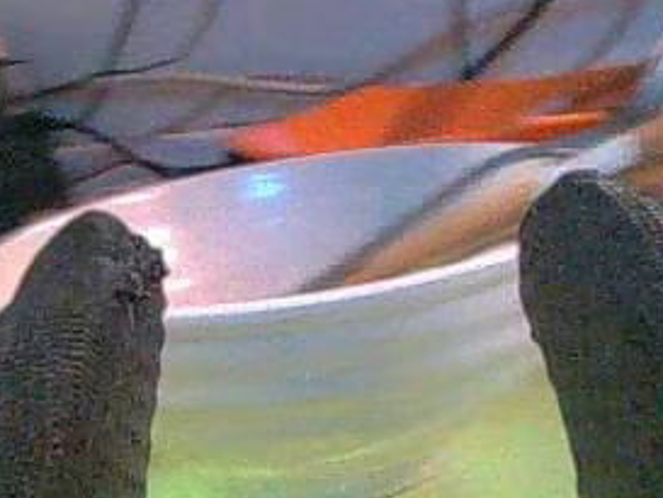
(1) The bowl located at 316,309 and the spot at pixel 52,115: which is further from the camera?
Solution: the spot at pixel 52,115
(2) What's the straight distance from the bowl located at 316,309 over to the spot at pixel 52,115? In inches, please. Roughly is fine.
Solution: 22 in
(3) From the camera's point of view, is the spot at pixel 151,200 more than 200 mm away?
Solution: yes
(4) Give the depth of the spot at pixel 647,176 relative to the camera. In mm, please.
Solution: 234 mm
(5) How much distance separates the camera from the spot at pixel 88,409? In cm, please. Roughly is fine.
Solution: 7 cm
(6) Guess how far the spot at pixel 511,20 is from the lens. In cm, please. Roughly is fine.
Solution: 61 cm
